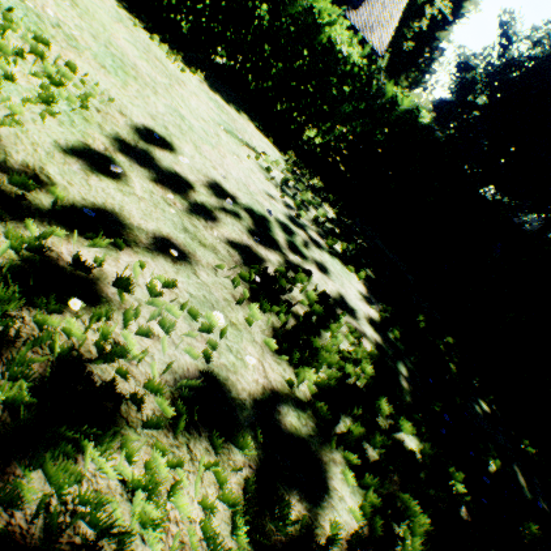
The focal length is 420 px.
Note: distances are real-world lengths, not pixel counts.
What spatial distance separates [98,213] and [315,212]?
4.20m

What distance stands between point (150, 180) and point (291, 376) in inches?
69.1

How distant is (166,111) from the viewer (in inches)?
167

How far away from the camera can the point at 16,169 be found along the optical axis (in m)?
2.11

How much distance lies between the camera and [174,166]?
11.6 ft

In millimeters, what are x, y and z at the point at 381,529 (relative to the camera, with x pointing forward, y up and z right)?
(2256, -1289, 529)

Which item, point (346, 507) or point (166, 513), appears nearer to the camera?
point (166, 513)

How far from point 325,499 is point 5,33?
150 inches

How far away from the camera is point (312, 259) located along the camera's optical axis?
4.53m

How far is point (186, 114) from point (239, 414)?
3787 mm

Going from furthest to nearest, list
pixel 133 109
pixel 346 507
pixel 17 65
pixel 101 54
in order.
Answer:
pixel 101 54, pixel 133 109, pixel 17 65, pixel 346 507

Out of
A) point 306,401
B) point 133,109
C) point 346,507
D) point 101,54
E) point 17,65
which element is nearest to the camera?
point 346,507

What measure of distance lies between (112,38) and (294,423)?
4.68 meters

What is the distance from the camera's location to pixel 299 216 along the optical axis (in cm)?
515

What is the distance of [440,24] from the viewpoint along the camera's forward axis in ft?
167

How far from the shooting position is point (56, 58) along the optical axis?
3271 millimetres

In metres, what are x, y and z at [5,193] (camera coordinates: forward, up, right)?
(1.93, 0.40, -1.33)

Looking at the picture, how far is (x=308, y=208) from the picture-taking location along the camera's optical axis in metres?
6.03

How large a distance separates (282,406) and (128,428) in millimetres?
982

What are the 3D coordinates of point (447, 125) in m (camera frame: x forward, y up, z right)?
(59.90, 21.05, 23.72)

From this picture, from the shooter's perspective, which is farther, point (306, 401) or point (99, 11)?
point (99, 11)

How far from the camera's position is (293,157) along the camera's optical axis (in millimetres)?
7552

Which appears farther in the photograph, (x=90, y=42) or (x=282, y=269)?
(x=90, y=42)
